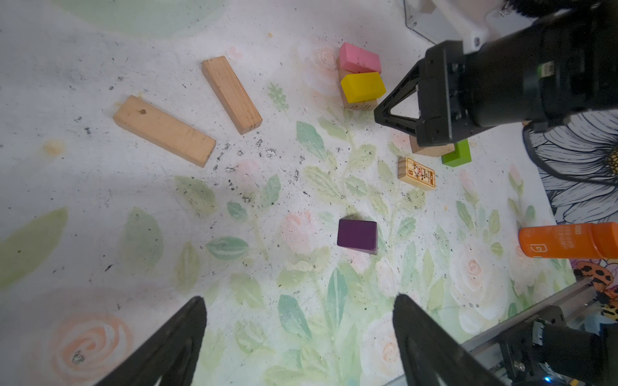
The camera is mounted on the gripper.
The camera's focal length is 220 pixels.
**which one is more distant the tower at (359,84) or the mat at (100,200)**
The tower

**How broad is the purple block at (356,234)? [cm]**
4.4 cm

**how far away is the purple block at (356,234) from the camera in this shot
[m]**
0.242 m

